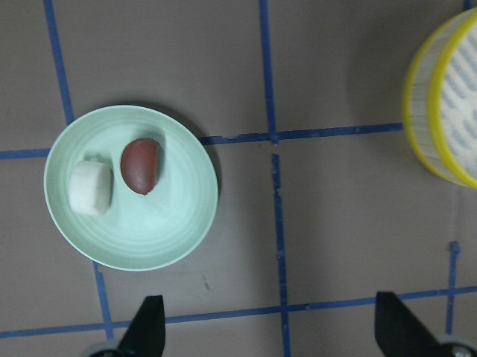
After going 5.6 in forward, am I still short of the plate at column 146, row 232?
yep
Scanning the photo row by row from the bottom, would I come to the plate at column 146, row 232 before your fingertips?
nope
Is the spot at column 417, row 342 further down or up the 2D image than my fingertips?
down
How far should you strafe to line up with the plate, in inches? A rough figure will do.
5 to the left
